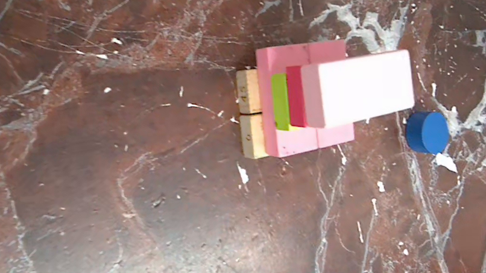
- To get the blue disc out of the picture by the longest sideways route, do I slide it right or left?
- left
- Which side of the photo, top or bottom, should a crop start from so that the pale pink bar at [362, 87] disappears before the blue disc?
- top
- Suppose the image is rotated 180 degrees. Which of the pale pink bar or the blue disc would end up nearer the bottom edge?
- the pale pink bar
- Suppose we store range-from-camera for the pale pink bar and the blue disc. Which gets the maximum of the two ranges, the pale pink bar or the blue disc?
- the blue disc
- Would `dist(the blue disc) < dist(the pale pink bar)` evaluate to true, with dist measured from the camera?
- no
